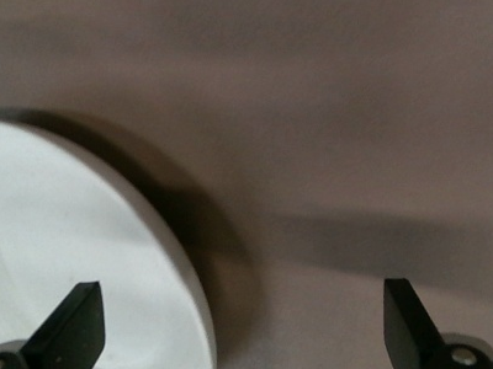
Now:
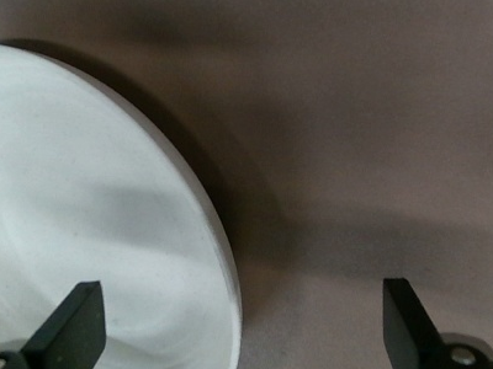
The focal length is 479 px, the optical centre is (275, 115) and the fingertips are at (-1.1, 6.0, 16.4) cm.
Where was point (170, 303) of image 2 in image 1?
[155, 342]
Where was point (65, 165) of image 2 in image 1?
[55, 210]
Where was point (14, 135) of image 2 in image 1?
[12, 189]
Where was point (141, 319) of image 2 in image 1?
[132, 355]
